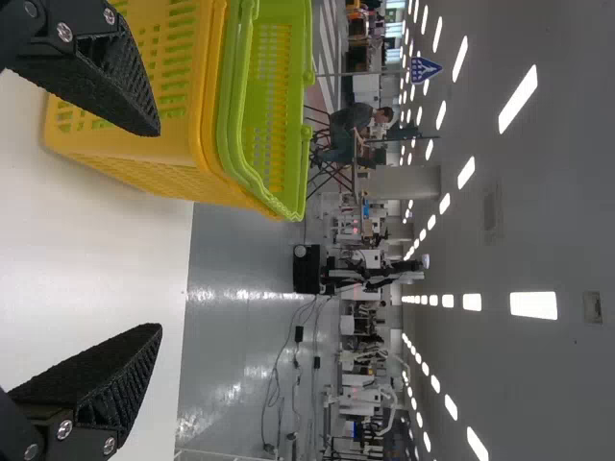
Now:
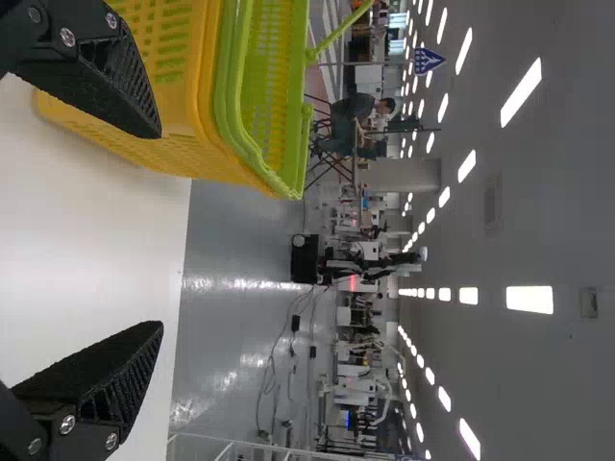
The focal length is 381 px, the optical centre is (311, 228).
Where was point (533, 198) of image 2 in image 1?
[534, 203]
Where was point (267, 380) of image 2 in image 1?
[271, 392]
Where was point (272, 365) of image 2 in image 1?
[276, 377]
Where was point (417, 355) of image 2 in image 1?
[422, 363]
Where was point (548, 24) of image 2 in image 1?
[542, 31]
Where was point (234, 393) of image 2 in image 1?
[239, 406]
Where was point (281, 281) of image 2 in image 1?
[283, 292]
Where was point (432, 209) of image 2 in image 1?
[433, 216]
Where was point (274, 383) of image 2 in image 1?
[278, 395]
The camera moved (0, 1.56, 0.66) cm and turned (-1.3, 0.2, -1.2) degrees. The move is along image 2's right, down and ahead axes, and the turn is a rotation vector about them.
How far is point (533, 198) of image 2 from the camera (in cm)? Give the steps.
In image 1: (534, 203)
Lens distortion: small
Without the rotation = (534, 203) rotated by (1.3, -0.2, 1.2) degrees = (533, 199)
Shift in y = 199 − 198 = 1 px, too small to triangulate
Depth by eye ≈ 406.6 cm
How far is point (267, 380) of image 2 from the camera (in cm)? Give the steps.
In image 1: (271, 392)
Lens distortion: small
Without the rotation = (271, 392) rotated by (1.3, -0.2, 1.2) degrees = (267, 381)
Shift in y = 381 − 380 = 1 px, too small to triangulate
Depth by eye ≈ 366.6 cm
